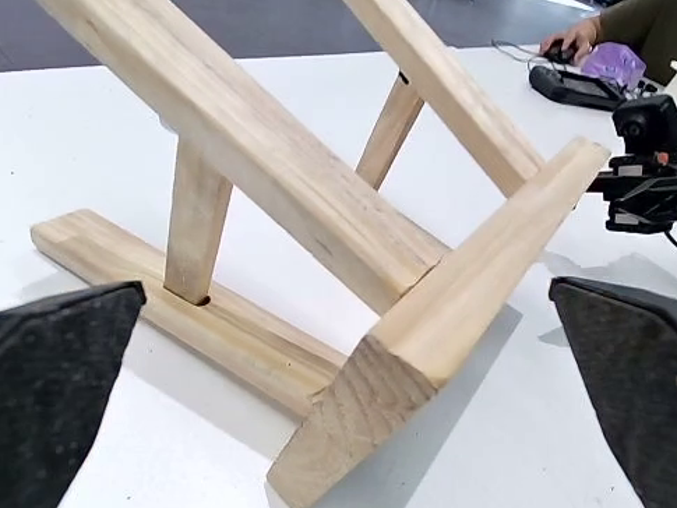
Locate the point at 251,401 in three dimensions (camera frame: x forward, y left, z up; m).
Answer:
(0.230, 0.047, -0.080)

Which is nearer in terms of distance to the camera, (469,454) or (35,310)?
(35,310)

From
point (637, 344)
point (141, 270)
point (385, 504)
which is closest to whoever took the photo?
point (637, 344)

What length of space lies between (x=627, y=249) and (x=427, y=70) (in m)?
0.341

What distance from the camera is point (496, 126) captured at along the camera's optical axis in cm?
26.9

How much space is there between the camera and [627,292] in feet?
0.233

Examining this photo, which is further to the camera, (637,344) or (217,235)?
(217,235)

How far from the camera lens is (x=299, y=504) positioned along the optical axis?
0.616ft

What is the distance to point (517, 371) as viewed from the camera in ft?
0.942

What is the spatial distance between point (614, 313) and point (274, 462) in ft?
0.560

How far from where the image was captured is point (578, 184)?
8.73 inches

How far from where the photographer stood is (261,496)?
19.6 cm

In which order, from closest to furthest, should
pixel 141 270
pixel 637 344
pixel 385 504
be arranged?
pixel 637 344 < pixel 385 504 < pixel 141 270

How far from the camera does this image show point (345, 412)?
0.140 metres

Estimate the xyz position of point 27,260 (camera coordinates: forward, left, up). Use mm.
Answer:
(278, 189, -5)

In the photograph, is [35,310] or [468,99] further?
[468,99]

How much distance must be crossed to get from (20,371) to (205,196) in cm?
14.4

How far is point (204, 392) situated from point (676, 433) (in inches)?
8.52

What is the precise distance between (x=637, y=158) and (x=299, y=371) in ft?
1.112

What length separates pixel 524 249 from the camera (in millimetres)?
160

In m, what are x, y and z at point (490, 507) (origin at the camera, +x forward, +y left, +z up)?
(0.212, -0.082, -0.136)

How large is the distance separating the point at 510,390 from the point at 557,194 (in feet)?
0.461

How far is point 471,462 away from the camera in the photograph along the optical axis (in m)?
0.229
